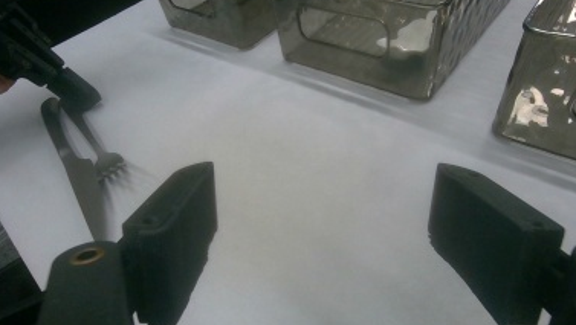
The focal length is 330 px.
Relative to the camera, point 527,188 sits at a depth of 193mm.
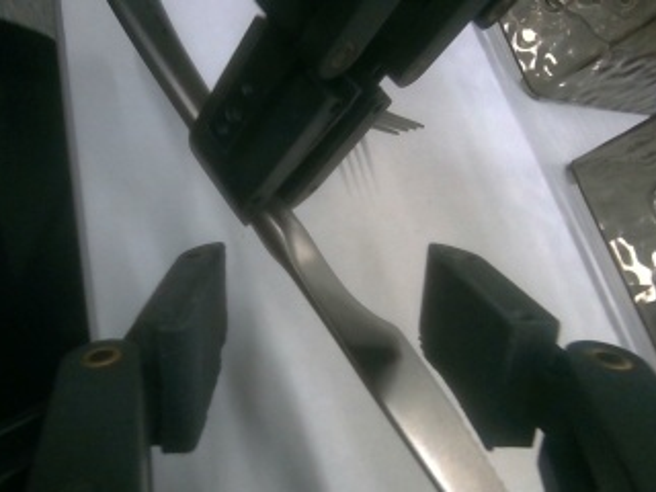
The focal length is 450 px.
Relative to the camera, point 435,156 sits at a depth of 223mm.
